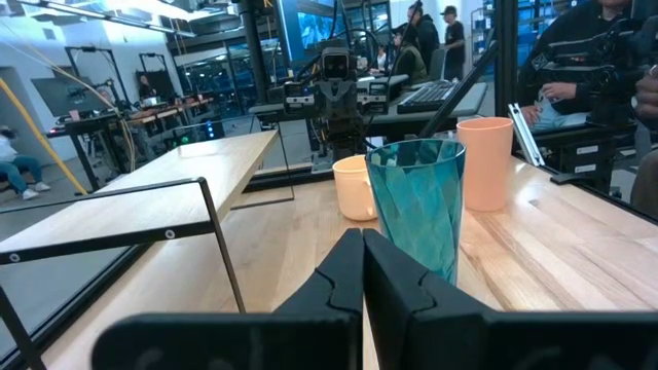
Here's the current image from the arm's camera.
Am I, at my fingertips, closer than 600 mm to the taller orange cup located at (x=485, y=134)?
Yes.
Measure the gap from the fingertips to the tall teal tumbler located at (x=412, y=217). [mm]
184
